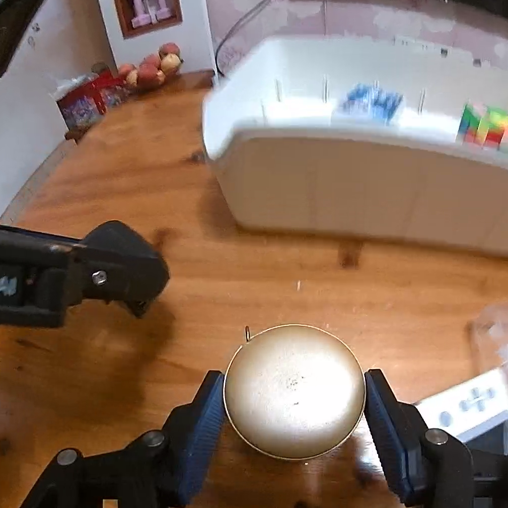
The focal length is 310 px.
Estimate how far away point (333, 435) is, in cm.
9.6
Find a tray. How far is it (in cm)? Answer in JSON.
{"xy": [391, 192], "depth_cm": 15.8}
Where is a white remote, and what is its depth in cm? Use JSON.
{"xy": [466, 406], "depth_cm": 11.8}
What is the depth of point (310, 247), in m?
0.196
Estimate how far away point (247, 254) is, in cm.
19.5
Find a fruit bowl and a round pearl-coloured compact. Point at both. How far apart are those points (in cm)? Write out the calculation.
Fruit bowl: pixel (153, 67), depth ≈ 76.6 cm
Round pearl-coloured compact: pixel (295, 391), depth ≈ 10.0 cm
Gap in the image plane ≈ 95.6 cm
Depth gap = 76.6 − 10.0 = 66.6 cm
Distance = √(gap in the image plane² + depth gap²) = √(95.6² + 66.6²) = 116.5 cm
